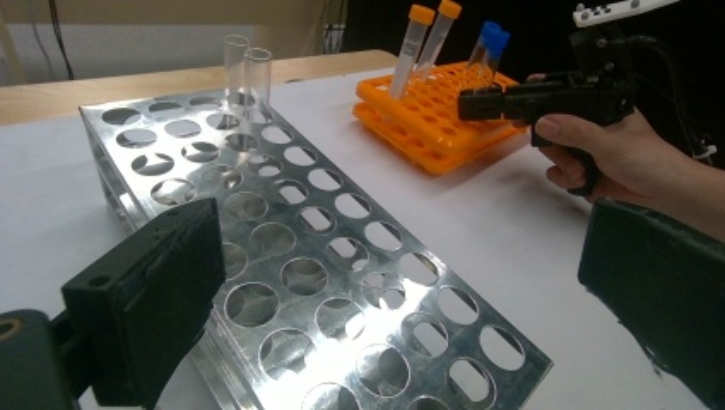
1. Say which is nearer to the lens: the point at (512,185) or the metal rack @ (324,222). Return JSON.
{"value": "metal rack @ (324,222)"}
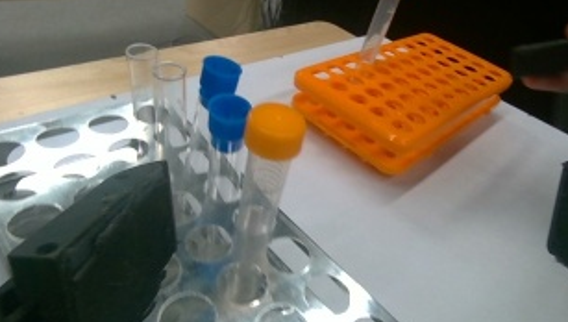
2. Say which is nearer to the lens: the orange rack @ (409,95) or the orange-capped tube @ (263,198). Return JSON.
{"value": "orange-capped tube"}
